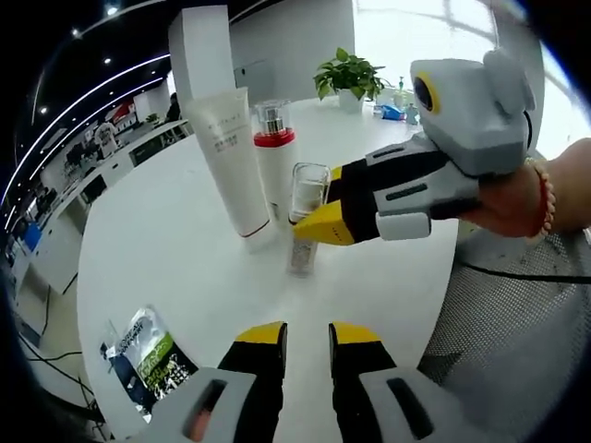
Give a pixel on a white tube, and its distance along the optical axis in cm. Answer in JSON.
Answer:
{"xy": [231, 156], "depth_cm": 15.7}

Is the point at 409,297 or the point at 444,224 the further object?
the point at 444,224

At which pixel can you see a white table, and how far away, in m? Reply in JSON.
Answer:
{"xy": [175, 240], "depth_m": 0.269}

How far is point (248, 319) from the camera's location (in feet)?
0.593

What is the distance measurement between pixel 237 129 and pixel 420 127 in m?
0.896

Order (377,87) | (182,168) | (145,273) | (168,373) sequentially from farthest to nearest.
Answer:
1. (377,87)
2. (182,168)
3. (145,273)
4. (168,373)

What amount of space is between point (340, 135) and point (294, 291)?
523mm

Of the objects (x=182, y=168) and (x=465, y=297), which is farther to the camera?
(x=182, y=168)

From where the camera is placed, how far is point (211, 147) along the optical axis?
0.140 metres

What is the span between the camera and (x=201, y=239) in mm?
267

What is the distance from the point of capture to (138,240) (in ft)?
0.909

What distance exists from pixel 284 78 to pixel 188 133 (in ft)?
5.120

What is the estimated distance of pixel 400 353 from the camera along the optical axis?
143 mm

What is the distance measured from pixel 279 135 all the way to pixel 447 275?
25.9 centimetres

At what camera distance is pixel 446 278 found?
0.629 ft

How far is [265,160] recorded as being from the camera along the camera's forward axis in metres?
0.197

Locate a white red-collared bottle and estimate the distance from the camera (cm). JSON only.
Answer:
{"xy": [276, 153], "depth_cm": 19.0}

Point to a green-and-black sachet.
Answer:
(146, 358)

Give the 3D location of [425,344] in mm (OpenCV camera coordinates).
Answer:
(120, 111, 144)

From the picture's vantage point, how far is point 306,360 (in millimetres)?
150

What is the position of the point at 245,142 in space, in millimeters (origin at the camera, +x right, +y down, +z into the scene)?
(-55, -85, 162)
